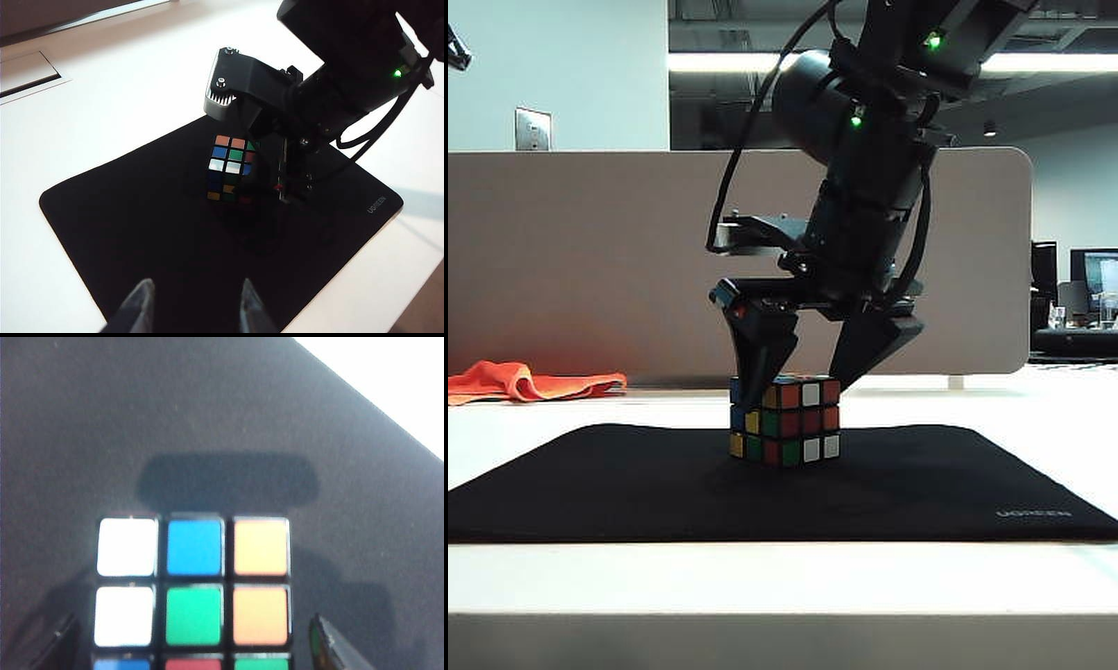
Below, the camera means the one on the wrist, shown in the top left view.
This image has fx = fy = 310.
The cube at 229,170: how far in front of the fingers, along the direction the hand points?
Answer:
About 24.1 centimetres
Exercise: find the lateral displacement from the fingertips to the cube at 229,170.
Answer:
Right: 0.8 centimetres
